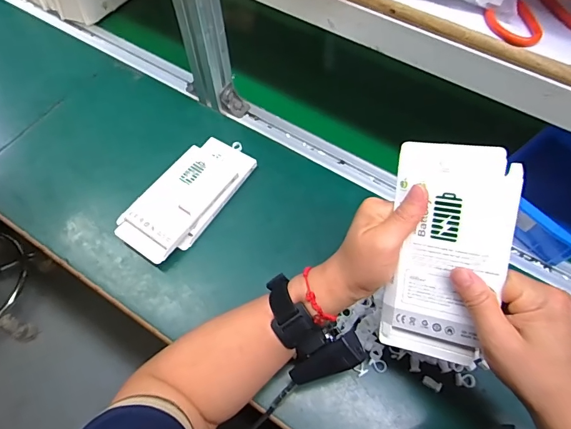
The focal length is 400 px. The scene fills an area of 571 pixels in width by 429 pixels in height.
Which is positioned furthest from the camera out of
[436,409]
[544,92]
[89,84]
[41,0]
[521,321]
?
[41,0]

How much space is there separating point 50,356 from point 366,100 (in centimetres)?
109.4

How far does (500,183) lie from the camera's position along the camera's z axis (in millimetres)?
291

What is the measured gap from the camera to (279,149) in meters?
0.56

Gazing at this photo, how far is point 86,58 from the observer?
25.47 inches

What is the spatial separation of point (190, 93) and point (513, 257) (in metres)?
0.51

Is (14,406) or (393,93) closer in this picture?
(393,93)

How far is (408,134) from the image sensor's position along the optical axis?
0.74 meters

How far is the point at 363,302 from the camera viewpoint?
44.4 cm

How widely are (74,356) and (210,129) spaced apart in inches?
35.93

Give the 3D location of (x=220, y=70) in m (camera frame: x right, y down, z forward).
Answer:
(-0.090, -0.200, 0.553)

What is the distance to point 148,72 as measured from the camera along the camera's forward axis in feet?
2.08

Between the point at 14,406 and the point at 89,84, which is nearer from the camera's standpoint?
the point at 89,84

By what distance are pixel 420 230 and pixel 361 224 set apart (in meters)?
0.05

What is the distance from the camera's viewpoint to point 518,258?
49.0 centimetres

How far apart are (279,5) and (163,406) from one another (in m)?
0.42

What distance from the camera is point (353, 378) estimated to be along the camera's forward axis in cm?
42.3

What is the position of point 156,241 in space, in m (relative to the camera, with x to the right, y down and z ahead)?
(-0.152, 0.032, 0.469)

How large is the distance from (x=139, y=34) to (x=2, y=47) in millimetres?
225

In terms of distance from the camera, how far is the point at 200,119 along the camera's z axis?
0.59 meters

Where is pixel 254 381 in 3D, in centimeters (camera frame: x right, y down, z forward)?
(-2.8, 15.2, 36.2)

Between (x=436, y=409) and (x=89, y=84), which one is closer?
(x=436, y=409)

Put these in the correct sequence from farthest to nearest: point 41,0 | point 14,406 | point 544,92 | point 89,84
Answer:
point 14,406 → point 41,0 → point 89,84 → point 544,92
